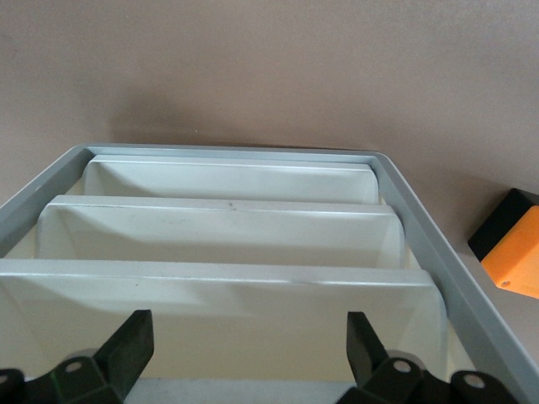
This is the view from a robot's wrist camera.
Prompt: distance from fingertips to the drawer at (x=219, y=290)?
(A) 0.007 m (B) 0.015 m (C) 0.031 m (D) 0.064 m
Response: (C)

